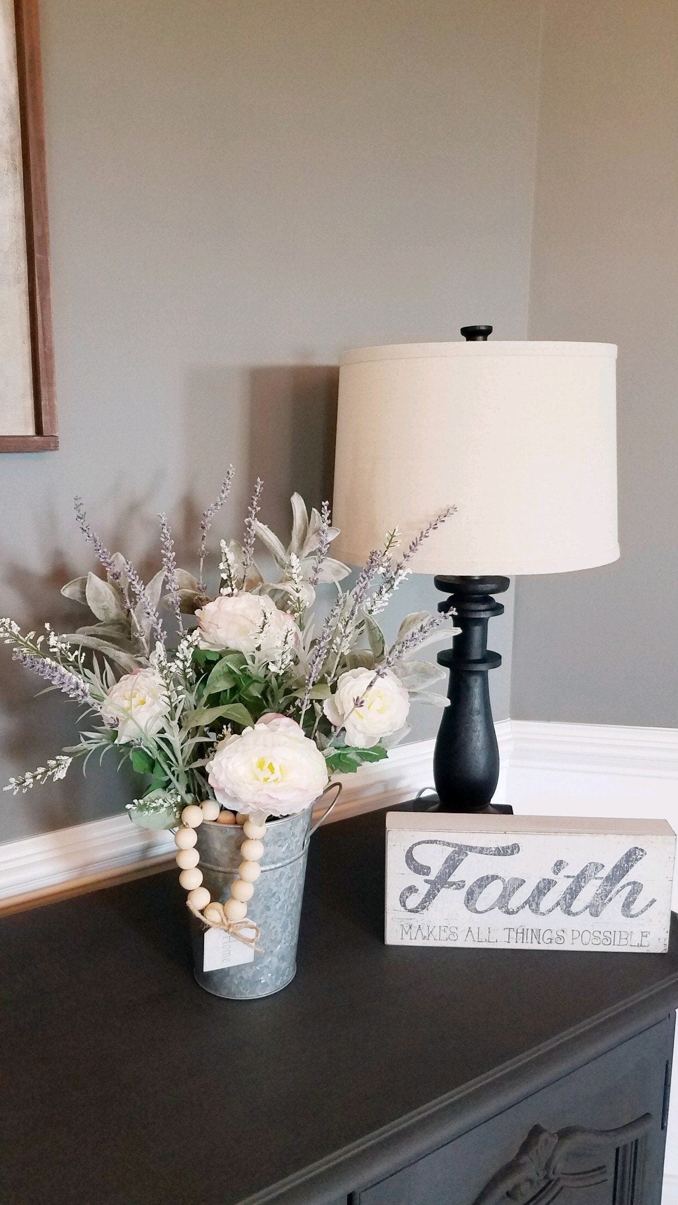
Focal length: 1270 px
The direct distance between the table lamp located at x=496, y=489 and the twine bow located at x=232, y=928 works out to 0.6 m.
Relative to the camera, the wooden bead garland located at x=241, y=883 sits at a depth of 1.3 m.
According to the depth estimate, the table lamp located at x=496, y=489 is 1.5 m from the camera.
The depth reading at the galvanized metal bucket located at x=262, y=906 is 1.3 m.
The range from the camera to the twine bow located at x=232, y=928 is 1.3 m.
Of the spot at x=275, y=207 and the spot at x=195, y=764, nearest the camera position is the spot at x=195, y=764.
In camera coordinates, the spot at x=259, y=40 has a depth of 1.6 m.
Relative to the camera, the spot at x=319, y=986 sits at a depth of 1.4 m.
